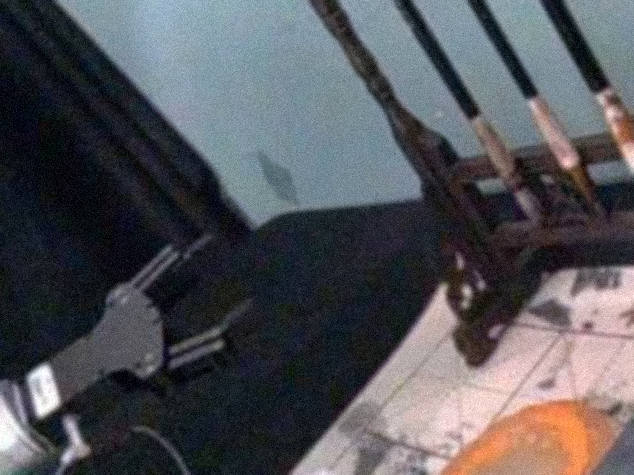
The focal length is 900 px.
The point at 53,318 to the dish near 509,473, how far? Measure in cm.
78.5
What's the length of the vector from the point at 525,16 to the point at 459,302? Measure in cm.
18.8
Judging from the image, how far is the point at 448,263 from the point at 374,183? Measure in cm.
35.9
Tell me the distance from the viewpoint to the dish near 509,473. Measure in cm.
40.6
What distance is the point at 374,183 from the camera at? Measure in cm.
87.3
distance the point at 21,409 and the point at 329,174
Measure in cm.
45.5
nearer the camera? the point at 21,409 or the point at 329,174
point at 21,409
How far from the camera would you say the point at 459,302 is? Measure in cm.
52.5
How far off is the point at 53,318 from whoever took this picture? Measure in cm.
108.5
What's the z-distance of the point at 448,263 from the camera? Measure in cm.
52.0
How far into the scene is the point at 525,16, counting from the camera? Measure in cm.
57.0
